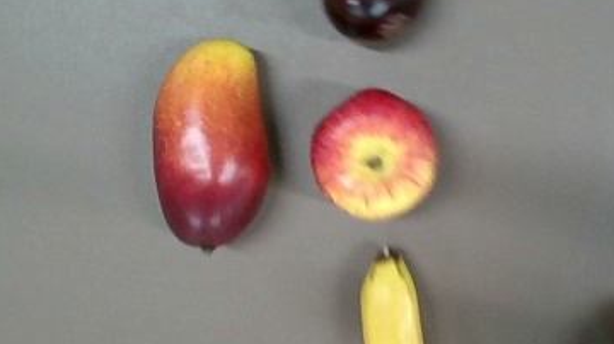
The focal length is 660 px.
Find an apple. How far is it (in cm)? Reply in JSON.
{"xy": [374, 145], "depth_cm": 35.7}
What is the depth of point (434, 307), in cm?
43.7
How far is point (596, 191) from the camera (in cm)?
41.8
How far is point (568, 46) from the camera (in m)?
0.403
